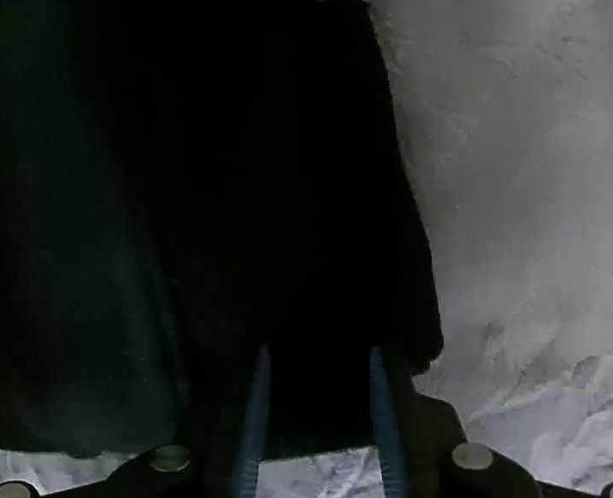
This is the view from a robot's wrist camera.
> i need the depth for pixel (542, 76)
6 inches
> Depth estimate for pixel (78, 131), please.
7 inches
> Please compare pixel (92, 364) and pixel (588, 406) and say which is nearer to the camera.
pixel (588, 406)
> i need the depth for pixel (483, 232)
6 inches
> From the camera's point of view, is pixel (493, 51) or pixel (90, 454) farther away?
pixel (90, 454)
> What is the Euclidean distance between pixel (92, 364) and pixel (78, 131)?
3 inches
